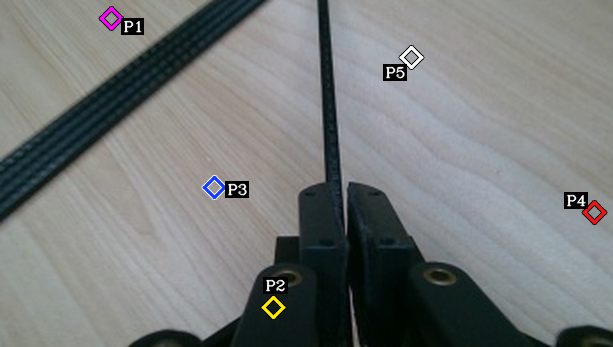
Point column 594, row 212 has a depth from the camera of 14.5 centimetres.
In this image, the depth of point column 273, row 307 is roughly 6.1 centimetres.
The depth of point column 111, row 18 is 19.8 centimetres.
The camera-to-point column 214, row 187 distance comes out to 16.1 centimetres.
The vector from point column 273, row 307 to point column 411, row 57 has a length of 14.6 centimetres.
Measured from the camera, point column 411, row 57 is 17.5 centimetres away.
